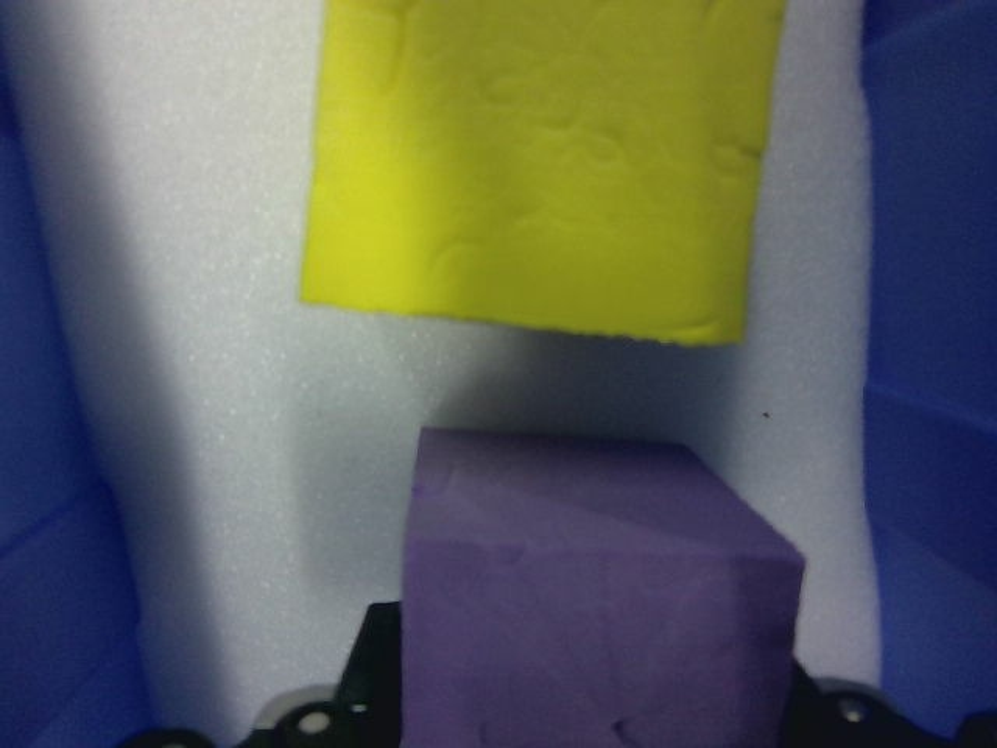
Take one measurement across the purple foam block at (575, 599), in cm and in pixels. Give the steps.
Actual span ≈ 5.8 cm
Opposite edges: (403, 588), (796, 614)
Apparent span = √((796 − 403)² + (614 − 588)²) = 394 px
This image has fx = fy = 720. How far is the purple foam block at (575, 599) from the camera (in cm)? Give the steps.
Distance from the camera = focal length × actual span ÷ apparent span = 720 × 5.8 ÷ 394 = 10.6 cm
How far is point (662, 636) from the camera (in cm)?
10.6
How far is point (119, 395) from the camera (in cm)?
15.5
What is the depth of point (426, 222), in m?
0.09
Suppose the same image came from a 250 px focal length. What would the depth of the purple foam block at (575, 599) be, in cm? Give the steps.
Distance from the camera = focal length × actual span ÷ apparent span = 250 × 5.8 ÷ 394 = 3.7 cm
